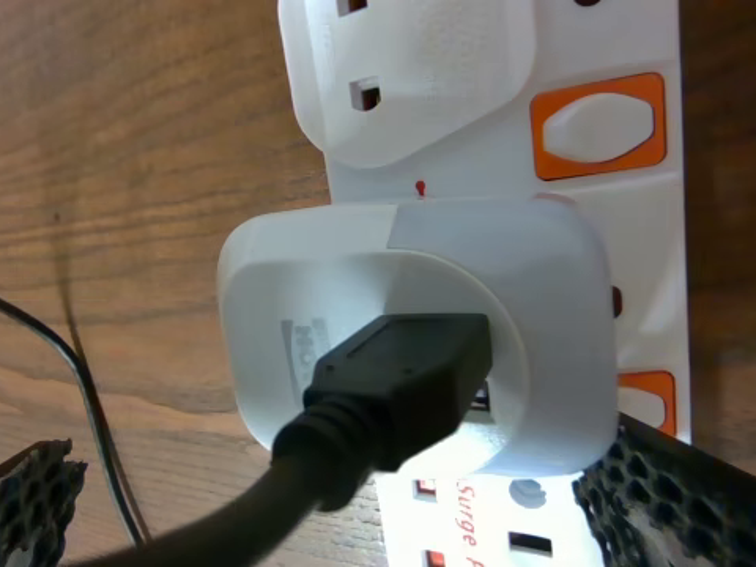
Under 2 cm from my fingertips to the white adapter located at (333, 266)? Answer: No
